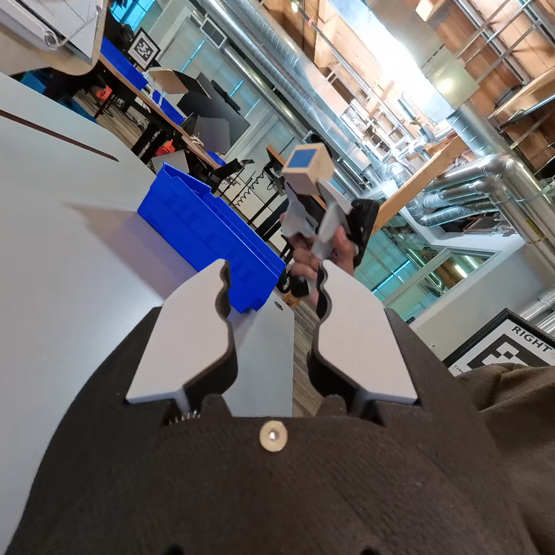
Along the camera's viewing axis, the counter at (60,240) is 242 mm out.
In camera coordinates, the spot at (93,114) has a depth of 3194 mm.
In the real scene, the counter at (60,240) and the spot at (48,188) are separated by 102 mm, point to point.
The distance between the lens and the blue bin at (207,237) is 407 mm.
